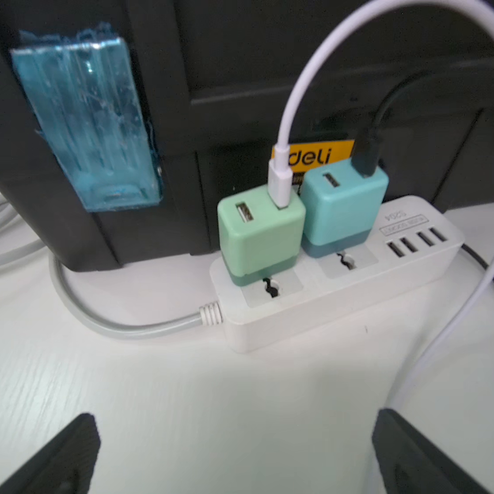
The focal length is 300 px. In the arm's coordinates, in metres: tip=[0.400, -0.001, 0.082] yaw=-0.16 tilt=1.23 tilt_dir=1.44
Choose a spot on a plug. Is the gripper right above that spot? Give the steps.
Plug: pixel (259, 227)
Where the gripper would land: (243, 476)
Gap right in the image ~ 0.012 m
Gap up in the image ~ 0.085 m
Image right, in the arm's axes = (cos(yaw), sin(yaw)) = (cos(-0.16), sin(-0.16)) = (0.987, -0.159)
Image up, in the arm's axes = (-sin(yaw), cos(yaw)) = (0.159, 0.987)
Move = gap right * image right + gap up * image up = 0.012 * (0.987, -0.159) + 0.085 * (0.159, 0.987) = (0.025, 0.082) m
New position = tip + move = (0.400, -0.001) + (0.025, 0.082) = (0.425, 0.081) m
Distance to move = sqrt(0.025**2 + 0.082**2) = 0.086 m
Lined up (within 0.02 m)? 0.086 >= 0.02, so no
